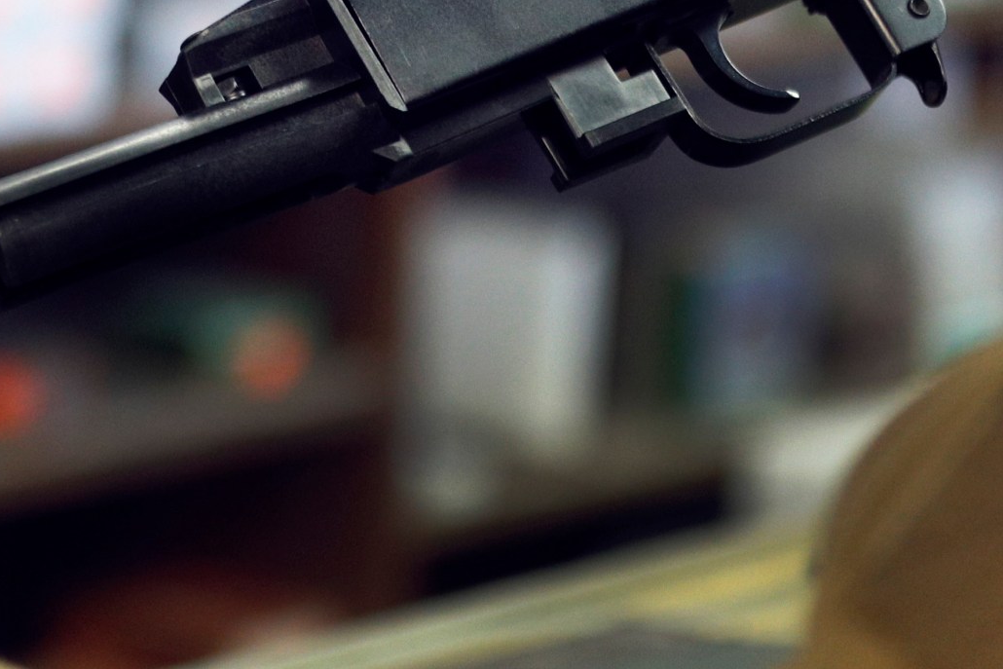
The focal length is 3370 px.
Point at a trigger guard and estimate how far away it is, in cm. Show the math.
Pixel: (762, 143)
Opposite edges: (671, 135), (880, 95)
Apparent size = sqrt((880 - 671)^2 + (135 - 95)^2) = 213 px
Actual size ≈ 5.0 cm
Distance = focal length * actual size / apparent size = 3370 * 5.0 / 213 = 79.1 cm
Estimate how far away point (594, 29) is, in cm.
79.2
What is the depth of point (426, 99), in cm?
77.3
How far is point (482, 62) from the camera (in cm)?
77.7
